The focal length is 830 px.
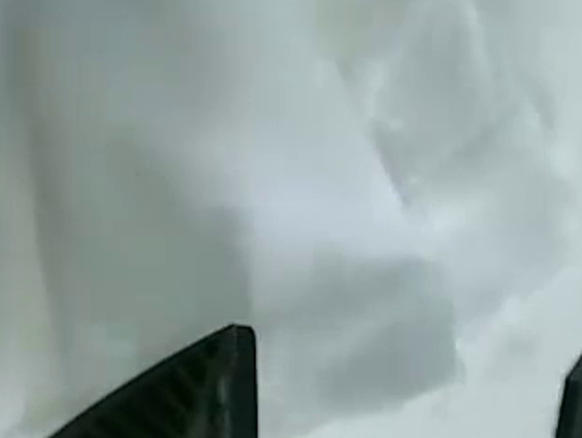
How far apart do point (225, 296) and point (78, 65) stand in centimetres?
5.0

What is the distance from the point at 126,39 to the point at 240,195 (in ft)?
0.11

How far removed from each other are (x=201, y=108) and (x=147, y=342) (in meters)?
0.05

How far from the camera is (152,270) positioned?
0.517 feet

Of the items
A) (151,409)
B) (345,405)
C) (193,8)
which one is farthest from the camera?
(345,405)

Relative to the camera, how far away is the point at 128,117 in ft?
0.48

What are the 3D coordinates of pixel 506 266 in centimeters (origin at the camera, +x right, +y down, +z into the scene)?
(4.0, 0.9, 15.5)

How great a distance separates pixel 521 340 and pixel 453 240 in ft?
0.09

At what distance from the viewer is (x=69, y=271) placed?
0.521 ft

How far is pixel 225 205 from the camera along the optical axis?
152mm

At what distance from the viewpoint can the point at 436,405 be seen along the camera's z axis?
0.17 metres

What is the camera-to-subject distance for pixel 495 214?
151 mm

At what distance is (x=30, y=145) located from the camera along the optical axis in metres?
0.15

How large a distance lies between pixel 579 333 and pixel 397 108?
58mm

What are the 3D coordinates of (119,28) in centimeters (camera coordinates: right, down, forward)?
(-2.8, -3.2, 14.0)

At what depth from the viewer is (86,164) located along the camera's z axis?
0.15m

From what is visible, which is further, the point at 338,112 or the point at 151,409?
the point at 338,112

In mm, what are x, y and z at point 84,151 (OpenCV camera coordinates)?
(-37, -12, 149)

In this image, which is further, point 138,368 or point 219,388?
point 138,368

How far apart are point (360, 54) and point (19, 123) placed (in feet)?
0.20

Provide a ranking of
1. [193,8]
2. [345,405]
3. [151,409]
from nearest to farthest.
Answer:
[151,409] < [193,8] < [345,405]

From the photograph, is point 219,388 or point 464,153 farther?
point 464,153

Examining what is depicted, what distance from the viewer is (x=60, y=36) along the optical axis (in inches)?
5.55
